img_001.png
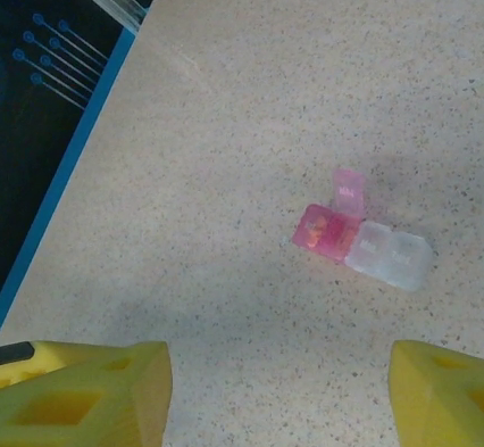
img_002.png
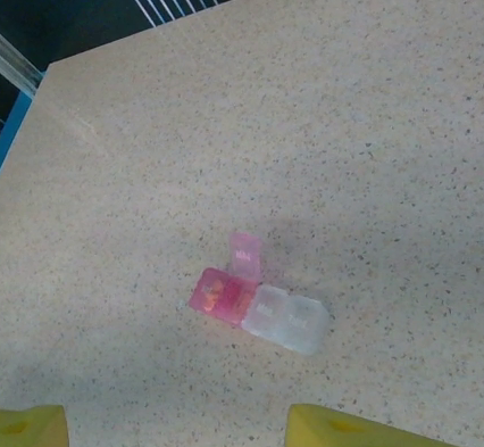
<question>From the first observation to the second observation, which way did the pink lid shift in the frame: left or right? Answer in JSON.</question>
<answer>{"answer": "left"}</answer>
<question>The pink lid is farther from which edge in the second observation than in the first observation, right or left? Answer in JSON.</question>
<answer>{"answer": "right"}</answer>
